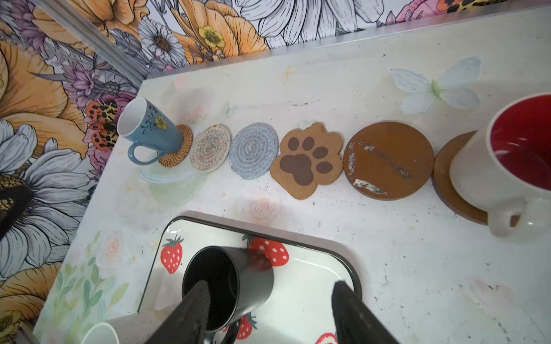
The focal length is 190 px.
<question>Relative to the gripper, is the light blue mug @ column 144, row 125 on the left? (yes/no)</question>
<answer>Yes.</answer>
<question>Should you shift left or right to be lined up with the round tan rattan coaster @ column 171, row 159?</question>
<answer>Left.</answer>
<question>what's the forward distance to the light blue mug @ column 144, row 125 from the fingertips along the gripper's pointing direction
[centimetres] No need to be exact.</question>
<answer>31 centimetres.</answer>
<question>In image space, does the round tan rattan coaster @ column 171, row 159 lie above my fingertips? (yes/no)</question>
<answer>Yes.</answer>
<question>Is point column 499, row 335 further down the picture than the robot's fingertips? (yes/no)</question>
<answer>Yes.</answer>
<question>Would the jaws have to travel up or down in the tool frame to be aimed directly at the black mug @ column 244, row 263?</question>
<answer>Down.</answer>
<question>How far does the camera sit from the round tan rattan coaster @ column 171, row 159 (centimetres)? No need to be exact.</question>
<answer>46 centimetres.</answer>
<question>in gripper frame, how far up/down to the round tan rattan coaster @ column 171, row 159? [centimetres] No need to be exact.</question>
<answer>7 centimetres down.</answer>
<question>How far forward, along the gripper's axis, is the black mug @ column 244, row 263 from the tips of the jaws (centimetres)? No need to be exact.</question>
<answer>10 centimetres.</answer>
